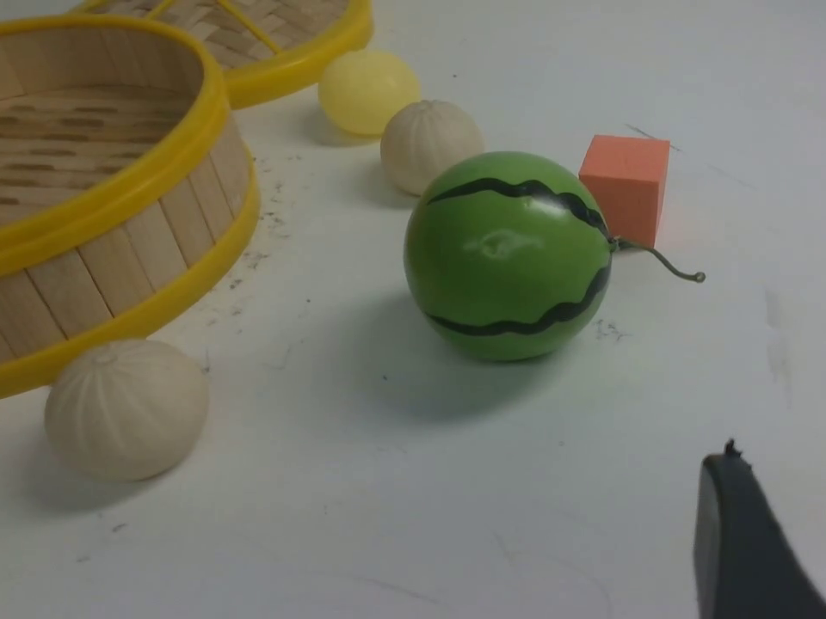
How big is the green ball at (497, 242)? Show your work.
Real span ~ 7.2 cm
Endpoints: (444, 171), (570, 338)
Apparent span = sqrt((570 - 444)**2 + (338 - 171)**2) = 209 px
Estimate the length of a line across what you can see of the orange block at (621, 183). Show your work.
Real span ~ 4.2 cm
Endpoints: (615, 235), (627, 137)
Apparent span = sqrt((627 - 615)**2 + (235 - 137)**2) = 99 px
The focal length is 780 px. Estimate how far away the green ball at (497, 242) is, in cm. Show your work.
Depth = focal length * real span / apparent span = 780 * 7.2 / 209 = 26.9 cm
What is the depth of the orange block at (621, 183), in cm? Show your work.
Depth = focal length * real span / apparent span = 780 * 4.2 / 99 = 33.1 cm
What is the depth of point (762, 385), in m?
0.279
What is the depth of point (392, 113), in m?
0.408
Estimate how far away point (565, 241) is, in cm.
25.2
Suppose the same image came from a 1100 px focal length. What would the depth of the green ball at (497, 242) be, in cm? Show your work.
Depth = focal length * real span / apparent span = 1100 * 7.2 / 209 = 37.9 cm
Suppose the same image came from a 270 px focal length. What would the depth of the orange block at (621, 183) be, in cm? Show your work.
Depth = focal length * real span / apparent span = 270 * 4.2 / 99 = 11.5 cm
